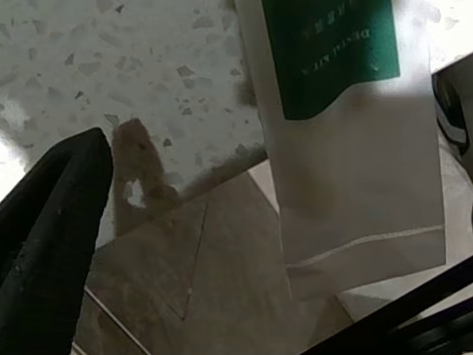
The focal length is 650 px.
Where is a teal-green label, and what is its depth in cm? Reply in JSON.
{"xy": [329, 11], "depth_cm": 12.4}
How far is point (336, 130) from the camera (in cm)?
14.2
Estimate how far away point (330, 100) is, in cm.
13.7
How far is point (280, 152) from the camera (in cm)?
14.4
